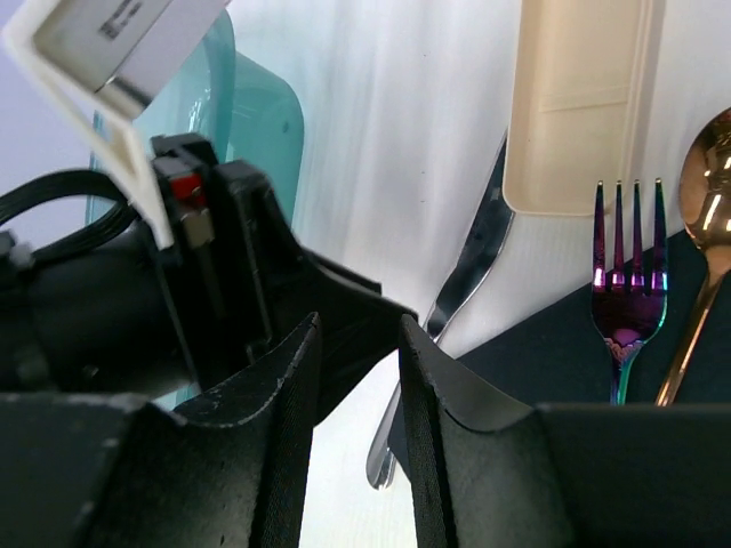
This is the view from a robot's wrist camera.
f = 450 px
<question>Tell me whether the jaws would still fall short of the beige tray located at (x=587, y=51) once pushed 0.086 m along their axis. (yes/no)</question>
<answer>yes</answer>
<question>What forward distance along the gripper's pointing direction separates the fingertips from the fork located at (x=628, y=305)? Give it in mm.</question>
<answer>approximately 21 mm</answer>
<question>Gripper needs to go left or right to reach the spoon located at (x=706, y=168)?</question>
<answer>right</answer>
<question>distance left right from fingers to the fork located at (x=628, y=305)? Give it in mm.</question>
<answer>106 mm right</answer>
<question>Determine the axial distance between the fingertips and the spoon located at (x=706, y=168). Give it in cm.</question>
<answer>approximately 3.8 cm</answer>
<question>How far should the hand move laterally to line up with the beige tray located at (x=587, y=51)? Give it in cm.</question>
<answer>9.7 cm right</answer>
